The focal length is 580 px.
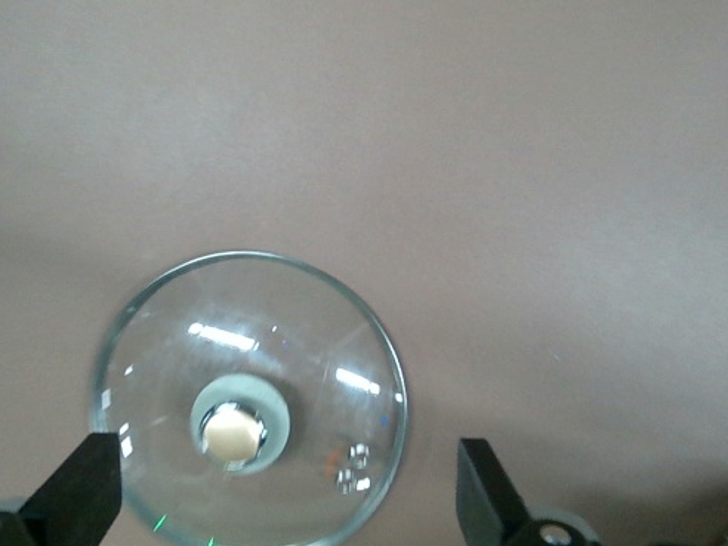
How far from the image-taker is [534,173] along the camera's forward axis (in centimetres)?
42.4

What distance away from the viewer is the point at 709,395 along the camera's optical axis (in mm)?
439

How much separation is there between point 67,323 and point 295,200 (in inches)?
7.92

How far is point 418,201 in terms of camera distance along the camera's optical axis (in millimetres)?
425

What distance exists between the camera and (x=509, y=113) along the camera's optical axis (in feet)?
1.38

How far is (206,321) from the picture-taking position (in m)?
0.43

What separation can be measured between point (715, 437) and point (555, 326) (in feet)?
0.47

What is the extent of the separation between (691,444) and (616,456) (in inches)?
2.18

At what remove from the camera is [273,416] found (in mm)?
397

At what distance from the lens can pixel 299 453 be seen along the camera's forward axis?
43.9 centimetres

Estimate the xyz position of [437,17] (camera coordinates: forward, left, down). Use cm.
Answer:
(41.4, -5.3, -18.6)

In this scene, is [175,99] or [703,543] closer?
[175,99]

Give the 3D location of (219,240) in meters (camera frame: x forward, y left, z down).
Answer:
(0.426, 0.109, -0.025)

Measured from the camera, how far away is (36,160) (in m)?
0.42

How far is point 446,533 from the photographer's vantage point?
446 millimetres

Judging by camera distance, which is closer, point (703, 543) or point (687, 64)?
point (687, 64)

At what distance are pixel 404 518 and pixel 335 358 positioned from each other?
134 millimetres

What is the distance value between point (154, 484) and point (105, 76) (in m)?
0.32

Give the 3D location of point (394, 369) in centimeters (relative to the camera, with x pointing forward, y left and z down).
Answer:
(43.4, -2.2, 7.2)

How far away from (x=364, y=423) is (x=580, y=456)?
0.16 meters

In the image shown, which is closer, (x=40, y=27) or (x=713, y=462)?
(x=40, y=27)
